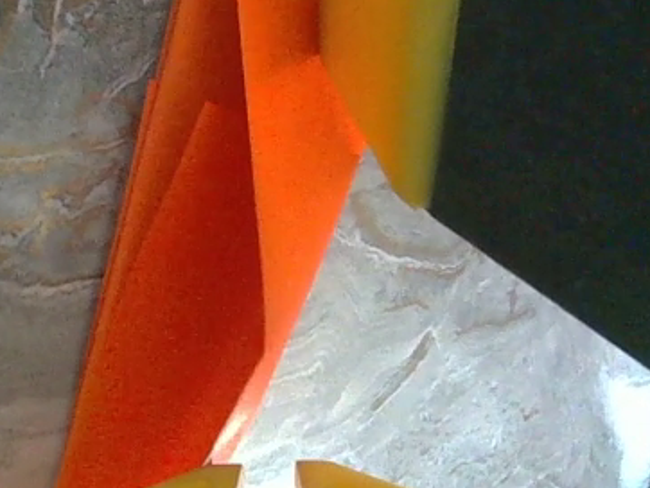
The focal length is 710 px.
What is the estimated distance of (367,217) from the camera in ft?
0.44

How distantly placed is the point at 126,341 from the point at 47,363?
0.01 metres

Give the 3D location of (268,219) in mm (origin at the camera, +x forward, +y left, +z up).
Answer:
(103, 8, 4)

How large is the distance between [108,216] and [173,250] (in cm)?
1.1

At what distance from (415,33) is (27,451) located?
0.228 ft

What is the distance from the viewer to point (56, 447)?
9.1 centimetres

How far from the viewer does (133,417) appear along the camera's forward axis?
0.10 meters

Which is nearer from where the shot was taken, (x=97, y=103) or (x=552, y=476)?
(x=97, y=103)

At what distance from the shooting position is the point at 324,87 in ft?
0.34

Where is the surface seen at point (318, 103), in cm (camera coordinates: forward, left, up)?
(10.5, 0.1, 2.1)

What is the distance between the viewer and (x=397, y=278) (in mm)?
149

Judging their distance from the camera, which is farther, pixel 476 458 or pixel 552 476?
pixel 552 476

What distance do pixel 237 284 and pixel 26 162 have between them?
3.7 centimetres

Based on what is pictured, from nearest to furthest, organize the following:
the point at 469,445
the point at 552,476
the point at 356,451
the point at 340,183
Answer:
the point at 340,183 → the point at 356,451 → the point at 469,445 → the point at 552,476

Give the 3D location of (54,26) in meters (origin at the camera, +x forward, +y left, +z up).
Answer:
(0.077, 0.031, 0.025)

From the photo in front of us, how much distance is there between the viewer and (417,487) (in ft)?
0.60

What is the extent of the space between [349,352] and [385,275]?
0.056 feet

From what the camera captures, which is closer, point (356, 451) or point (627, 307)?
point (627, 307)

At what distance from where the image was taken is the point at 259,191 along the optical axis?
3.93 inches

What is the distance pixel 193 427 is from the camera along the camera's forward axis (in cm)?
10.4

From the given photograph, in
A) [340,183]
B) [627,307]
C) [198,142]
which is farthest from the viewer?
[340,183]

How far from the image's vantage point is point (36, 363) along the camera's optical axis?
86mm
